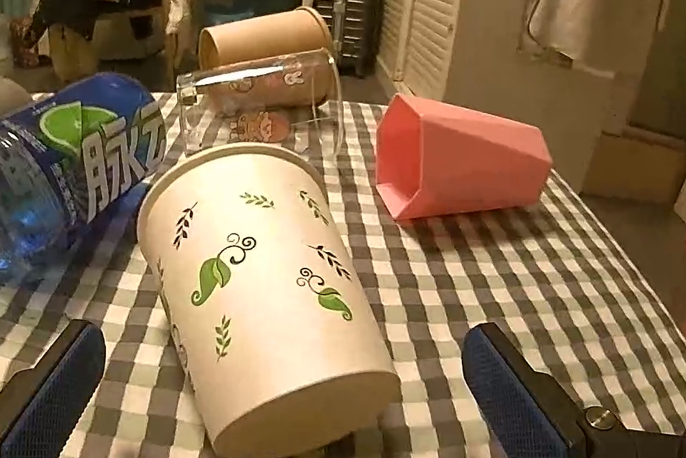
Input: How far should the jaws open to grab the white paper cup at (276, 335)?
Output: 5.4 cm
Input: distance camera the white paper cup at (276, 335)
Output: 9.8 cm
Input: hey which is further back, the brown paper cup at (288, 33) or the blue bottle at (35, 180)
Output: the brown paper cup
